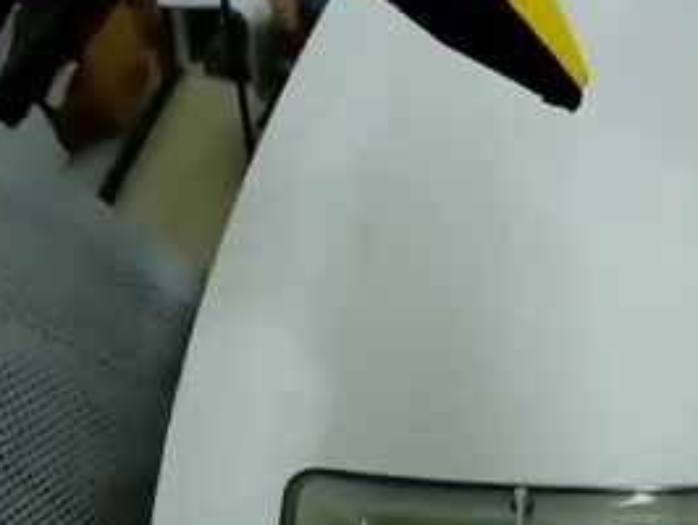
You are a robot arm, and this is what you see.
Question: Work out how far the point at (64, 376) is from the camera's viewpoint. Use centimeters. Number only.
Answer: 19.9

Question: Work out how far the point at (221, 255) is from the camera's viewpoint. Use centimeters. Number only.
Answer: 24.4

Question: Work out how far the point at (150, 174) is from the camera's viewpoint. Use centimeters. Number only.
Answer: 161.7

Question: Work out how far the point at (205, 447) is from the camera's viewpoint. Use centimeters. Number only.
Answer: 19.6

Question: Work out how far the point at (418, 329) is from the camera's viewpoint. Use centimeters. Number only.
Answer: 19.3

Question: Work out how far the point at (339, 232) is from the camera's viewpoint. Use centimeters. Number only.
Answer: 22.9

